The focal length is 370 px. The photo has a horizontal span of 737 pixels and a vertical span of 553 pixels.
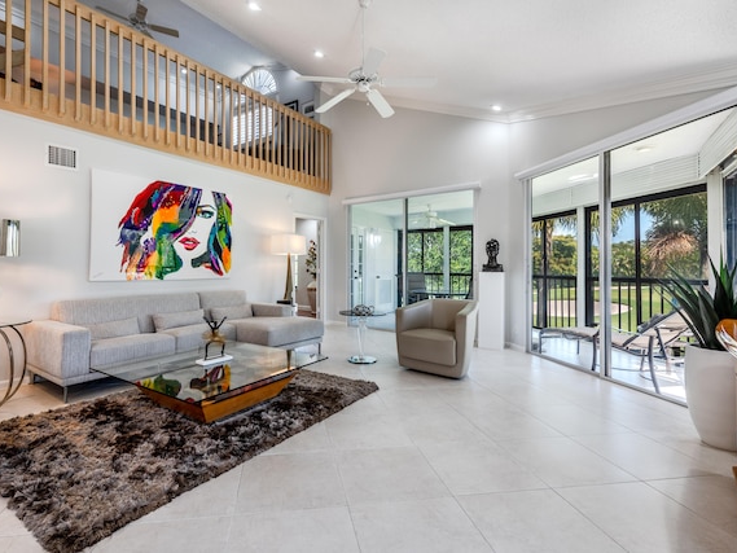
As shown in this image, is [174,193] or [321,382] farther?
[174,193]

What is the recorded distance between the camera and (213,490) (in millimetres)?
1853

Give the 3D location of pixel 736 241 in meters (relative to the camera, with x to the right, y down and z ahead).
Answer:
(2.79, -0.27, 2.96)

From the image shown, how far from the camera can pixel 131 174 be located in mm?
4295

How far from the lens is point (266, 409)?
2816mm

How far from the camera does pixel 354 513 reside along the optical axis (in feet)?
5.61

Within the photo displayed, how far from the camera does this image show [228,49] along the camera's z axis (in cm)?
685

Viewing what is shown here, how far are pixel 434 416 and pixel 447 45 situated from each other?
3574mm

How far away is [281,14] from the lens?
14.5 feet

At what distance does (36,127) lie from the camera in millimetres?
3554

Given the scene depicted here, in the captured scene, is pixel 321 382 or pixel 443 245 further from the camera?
pixel 443 245

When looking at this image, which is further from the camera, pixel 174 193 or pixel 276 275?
pixel 276 275

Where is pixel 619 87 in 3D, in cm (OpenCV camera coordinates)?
(246, -186, 378)

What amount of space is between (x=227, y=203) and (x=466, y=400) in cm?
419

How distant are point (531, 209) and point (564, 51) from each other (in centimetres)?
203

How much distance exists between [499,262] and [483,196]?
3.24 feet

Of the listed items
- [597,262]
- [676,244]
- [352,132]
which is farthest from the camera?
[352,132]

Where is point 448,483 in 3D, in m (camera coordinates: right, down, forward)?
(0.41, 1.08, 1.96)

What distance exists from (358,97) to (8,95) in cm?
483

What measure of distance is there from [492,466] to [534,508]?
1.21 ft

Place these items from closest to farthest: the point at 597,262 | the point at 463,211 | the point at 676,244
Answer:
the point at 676,244 → the point at 597,262 → the point at 463,211

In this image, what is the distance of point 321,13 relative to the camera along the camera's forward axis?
4116 millimetres

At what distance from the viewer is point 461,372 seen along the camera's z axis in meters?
3.76
